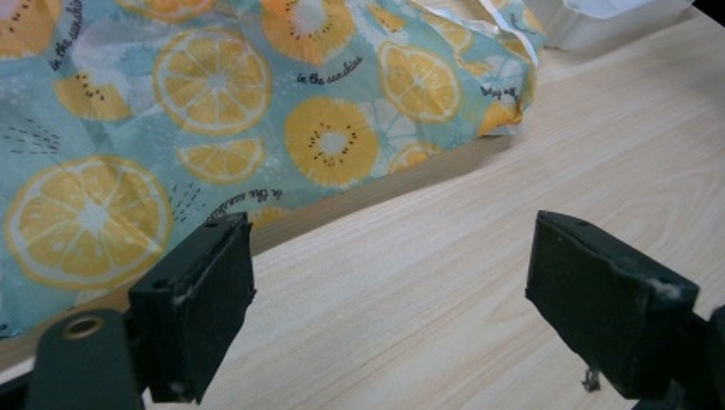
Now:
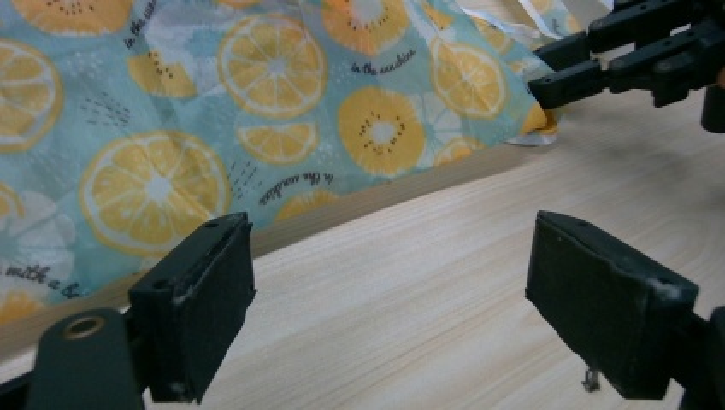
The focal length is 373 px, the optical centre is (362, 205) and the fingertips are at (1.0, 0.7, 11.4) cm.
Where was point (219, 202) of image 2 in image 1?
[161, 227]
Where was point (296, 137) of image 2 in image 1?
[241, 154]
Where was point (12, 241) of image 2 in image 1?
out of view
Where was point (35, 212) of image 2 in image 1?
out of view
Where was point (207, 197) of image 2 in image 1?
[147, 223]
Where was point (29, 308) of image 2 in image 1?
out of view
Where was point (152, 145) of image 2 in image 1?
[85, 172]
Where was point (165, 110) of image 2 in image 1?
[97, 134]
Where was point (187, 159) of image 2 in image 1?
[124, 185]
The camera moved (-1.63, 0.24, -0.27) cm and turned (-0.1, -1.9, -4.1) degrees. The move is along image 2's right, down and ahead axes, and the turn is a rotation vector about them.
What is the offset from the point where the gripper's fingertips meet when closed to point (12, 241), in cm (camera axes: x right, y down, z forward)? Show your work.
In image 1: out of view, so can't triangulate
Estimated depth ≈ 14.0 cm
Right of the camera ≈ -13.3 cm
Down from the camera ≈ 1.4 cm
From the fingertips = (right, down, depth) − fingertips = (-13.3, 1.4, 14.0) − (1.0, 0.7, 11.4) = (-14.3, 0.7, 2.6) cm
If I closed now, would that point be between the fingertips? no
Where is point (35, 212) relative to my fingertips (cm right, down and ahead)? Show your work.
In image 1: out of view, so can't triangulate
Estimated depth ≈ 14.5 cm
Right of the camera ≈ -12.9 cm
Down from the camera ≈ 0.3 cm
From the fingertips = (right, down, depth) − fingertips = (-12.9, 0.3, 14.5) − (1.0, 0.7, 11.4) = (-13.9, -0.4, 3.1) cm
If I closed now, would that point be between the fingertips? no
